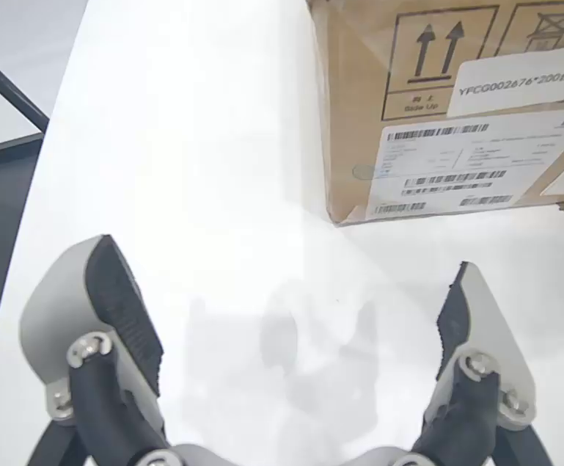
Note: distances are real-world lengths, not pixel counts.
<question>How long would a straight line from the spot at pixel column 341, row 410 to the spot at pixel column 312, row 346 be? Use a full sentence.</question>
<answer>The vector from the spot at pixel column 341, row 410 to the spot at pixel column 312, row 346 has a length of 4.2 cm.</answer>
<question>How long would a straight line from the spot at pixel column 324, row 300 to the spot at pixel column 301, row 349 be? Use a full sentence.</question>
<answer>The vector from the spot at pixel column 324, row 300 to the spot at pixel column 301, row 349 has a length of 3.6 cm.</answer>
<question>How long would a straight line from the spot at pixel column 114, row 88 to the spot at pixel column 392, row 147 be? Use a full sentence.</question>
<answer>The vector from the spot at pixel column 114, row 88 to the spot at pixel column 392, row 147 has a length of 29.7 cm.</answer>
